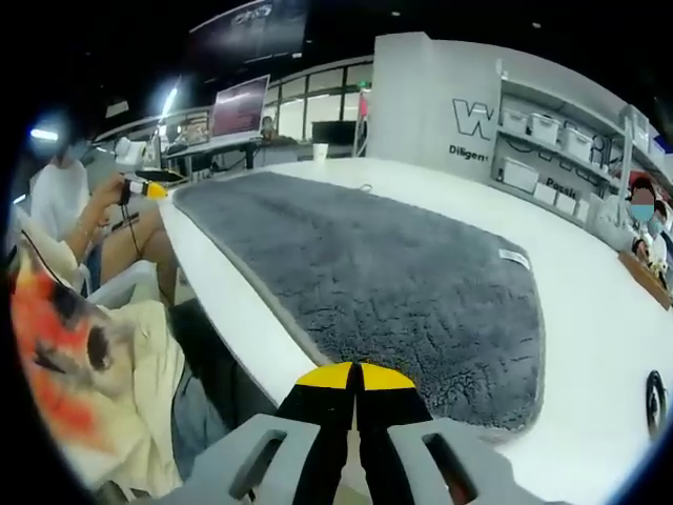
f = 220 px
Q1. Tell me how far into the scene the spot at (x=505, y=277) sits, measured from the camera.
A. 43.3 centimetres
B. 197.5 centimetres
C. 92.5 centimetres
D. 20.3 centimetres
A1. D. 20.3 centimetres

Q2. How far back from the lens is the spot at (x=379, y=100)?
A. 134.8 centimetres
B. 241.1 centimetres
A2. B. 241.1 centimetres

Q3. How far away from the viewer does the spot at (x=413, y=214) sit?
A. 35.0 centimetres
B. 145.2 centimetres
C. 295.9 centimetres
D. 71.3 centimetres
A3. A. 35.0 centimetres

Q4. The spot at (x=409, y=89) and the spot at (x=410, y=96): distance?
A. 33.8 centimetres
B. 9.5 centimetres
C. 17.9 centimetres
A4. B. 9.5 centimetres

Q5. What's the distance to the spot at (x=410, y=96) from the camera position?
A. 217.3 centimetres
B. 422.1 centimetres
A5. A. 217.3 centimetres

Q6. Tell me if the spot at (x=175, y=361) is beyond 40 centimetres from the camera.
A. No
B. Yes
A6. A. No

